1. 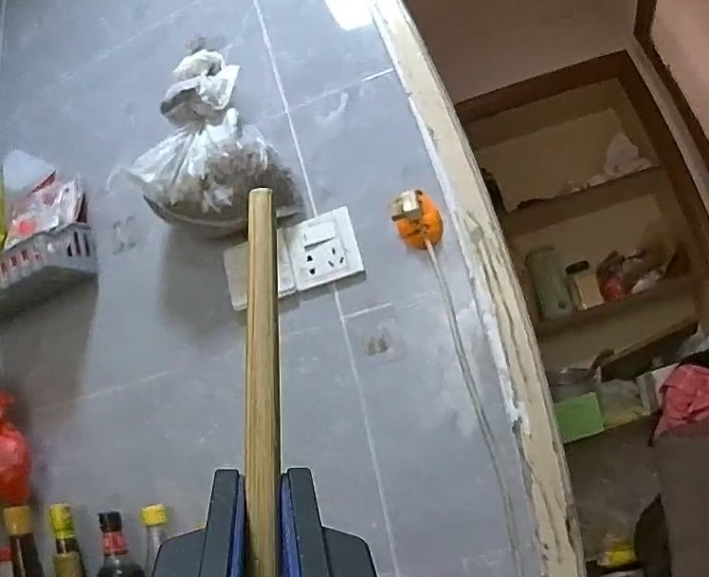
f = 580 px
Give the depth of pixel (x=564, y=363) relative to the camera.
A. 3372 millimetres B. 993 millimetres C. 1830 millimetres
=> C.
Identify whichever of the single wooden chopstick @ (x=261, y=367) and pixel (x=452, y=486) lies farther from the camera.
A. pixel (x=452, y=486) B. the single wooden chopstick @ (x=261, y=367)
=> A.
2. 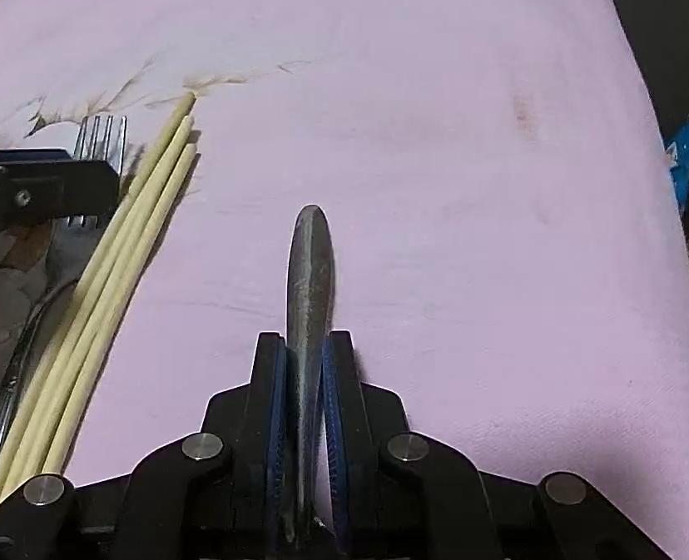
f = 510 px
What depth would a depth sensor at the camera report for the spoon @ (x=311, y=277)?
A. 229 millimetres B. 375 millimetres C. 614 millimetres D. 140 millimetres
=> D.
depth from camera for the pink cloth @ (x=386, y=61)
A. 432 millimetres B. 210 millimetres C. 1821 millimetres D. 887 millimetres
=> B.
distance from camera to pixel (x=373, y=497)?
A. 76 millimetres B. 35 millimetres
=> A.
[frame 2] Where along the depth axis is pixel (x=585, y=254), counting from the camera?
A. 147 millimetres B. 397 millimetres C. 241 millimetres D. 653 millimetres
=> A.
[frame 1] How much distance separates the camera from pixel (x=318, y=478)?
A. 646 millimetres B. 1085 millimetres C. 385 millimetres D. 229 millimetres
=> A.
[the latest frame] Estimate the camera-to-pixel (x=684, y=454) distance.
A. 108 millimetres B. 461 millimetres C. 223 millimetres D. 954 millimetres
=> A.
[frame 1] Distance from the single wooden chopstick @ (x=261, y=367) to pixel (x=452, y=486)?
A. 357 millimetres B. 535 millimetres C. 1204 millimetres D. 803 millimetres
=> B.
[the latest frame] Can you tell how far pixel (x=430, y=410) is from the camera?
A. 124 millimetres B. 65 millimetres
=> A.
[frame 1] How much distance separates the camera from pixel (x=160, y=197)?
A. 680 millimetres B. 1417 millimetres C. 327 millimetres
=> A.
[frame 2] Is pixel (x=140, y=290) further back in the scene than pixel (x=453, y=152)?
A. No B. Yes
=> A.
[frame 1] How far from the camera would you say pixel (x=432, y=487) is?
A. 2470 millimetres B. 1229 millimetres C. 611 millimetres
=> C.
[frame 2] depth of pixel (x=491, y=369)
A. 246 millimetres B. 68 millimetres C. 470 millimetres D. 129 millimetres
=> D.
